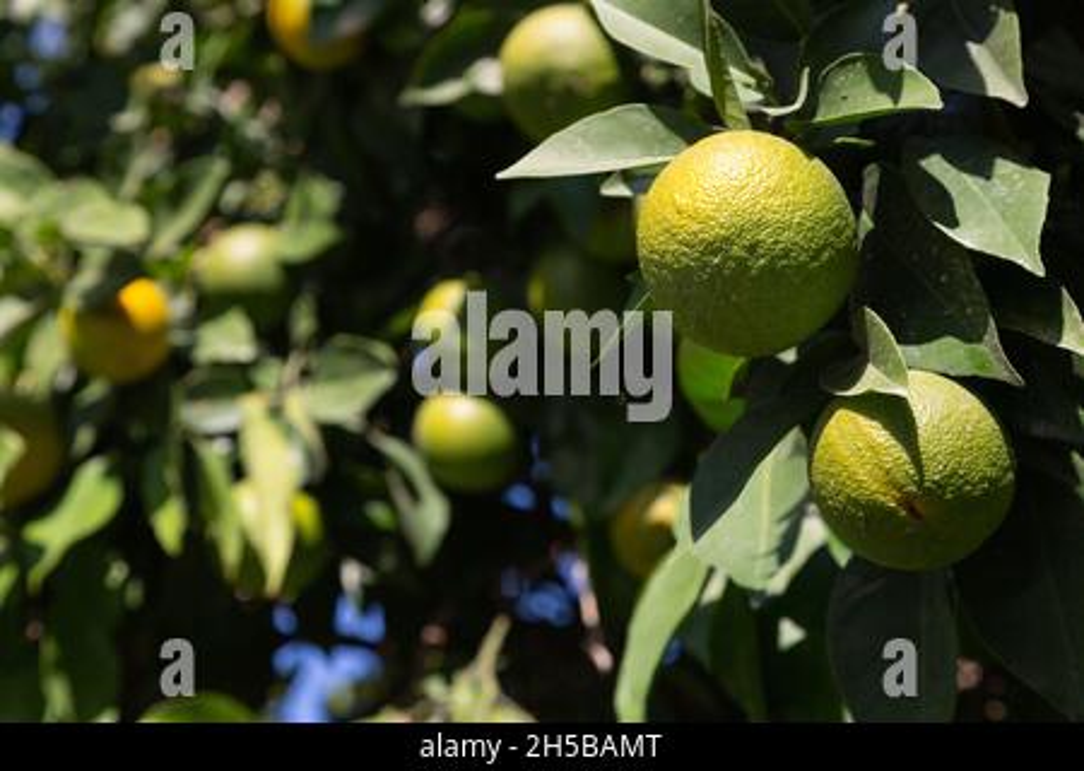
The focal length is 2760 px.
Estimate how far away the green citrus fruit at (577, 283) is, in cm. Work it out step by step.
Endpoints: (525, 286), (627, 283)
Real span ~ 4.7 cm
Span in pixels = sqrt((627 - 525)**2 + (286 - 283)**2) = 102 px
Distance = focal length * real span / span in pixels = 2760 * 4.7 / 102 = 127.2 cm
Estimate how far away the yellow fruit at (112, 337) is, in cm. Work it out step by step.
Endpoints: (66, 325), (171, 325)
Real span ~ 5.1 cm
Span in pixels = 171 - 66 = 105 px
Distance = focal length * real span / span in pixels = 2760 * 5.1 / 105 = 134.1 cm
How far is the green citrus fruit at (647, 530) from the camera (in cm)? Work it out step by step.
Endpoints: (685, 485), (621, 567)
Real span ~ 4.8 cm
Span in pixels = sqrt((685 - 621)**2 + (567 - 485)**2) = 104 px
Distance = focal length * real span / span in pixels = 2760 * 4.8 / 104 = 127.4 cm
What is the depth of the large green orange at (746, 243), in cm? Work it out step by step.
Endpoints: (746, 129), (746, 357)
Real span ~ 7.4 cm
Span in pixels = 357 - 129 = 228 px
Distance = focal length * real span / span in pixels = 2760 * 7.4 / 228 = 89.6 cm
